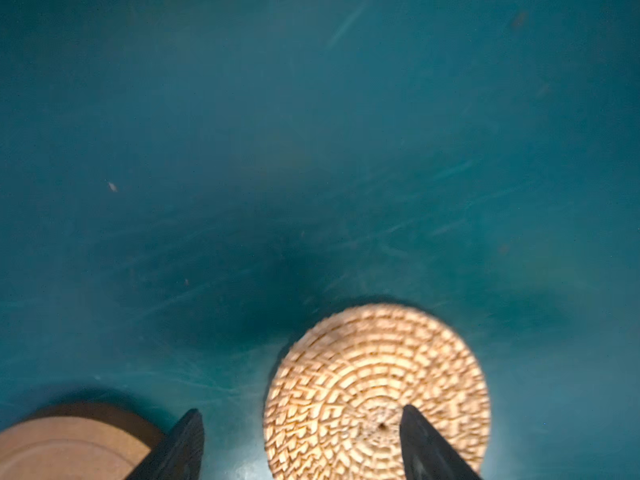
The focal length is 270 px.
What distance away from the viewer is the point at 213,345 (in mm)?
117

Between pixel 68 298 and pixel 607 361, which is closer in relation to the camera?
pixel 68 298

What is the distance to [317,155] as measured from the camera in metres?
0.122

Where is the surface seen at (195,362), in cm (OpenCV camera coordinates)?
(-5.8, 5.3, 11.6)

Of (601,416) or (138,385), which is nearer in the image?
(138,385)

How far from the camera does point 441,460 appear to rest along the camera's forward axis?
66mm

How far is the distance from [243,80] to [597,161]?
0.162 metres

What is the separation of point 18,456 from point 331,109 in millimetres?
197

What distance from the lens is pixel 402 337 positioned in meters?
0.123

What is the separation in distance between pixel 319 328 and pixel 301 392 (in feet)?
0.094

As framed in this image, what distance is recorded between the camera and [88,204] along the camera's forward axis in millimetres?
112

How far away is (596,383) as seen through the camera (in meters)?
0.134

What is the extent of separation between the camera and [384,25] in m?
0.126

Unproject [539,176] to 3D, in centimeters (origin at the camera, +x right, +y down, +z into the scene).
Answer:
(9.8, -2.6, 13.2)

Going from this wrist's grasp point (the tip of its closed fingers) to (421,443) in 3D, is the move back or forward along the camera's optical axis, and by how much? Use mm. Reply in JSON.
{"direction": "back", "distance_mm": 17}

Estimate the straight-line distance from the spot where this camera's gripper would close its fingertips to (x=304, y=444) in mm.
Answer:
41

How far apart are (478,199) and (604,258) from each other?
6.6 centimetres

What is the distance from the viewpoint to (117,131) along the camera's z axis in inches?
4.47

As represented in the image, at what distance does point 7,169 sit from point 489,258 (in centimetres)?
21.6

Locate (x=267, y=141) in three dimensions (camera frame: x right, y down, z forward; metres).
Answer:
(-0.024, -0.039, 0.120)

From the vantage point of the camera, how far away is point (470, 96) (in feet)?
0.424

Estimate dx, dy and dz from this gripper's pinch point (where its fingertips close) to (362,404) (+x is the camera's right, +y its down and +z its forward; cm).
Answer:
(2.7, 1.2, 3.1)

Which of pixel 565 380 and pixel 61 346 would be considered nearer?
pixel 61 346

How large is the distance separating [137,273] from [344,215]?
0.314 ft

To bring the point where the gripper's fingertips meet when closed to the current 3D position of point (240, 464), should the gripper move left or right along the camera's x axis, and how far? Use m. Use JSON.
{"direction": "left", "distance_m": 0.030}
